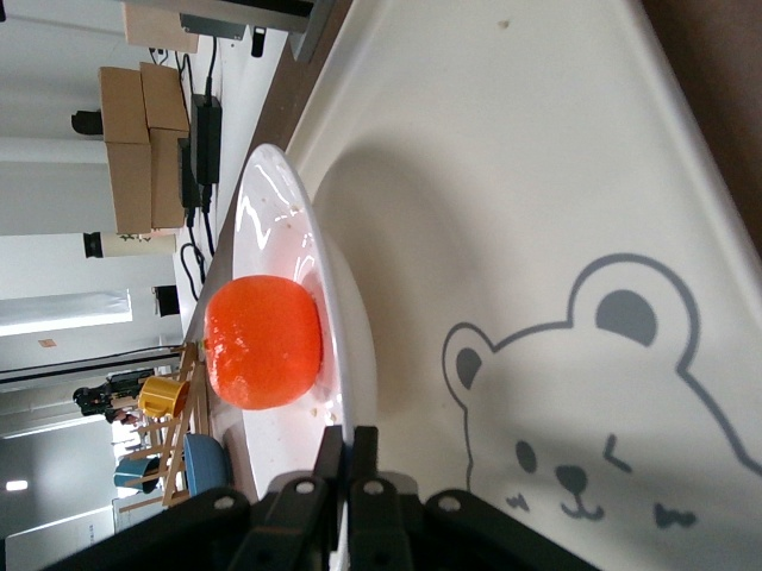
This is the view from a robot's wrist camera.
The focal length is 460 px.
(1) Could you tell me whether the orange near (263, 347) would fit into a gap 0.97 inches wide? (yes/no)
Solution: no
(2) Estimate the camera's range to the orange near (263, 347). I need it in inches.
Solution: I'd say 9.0 inches.
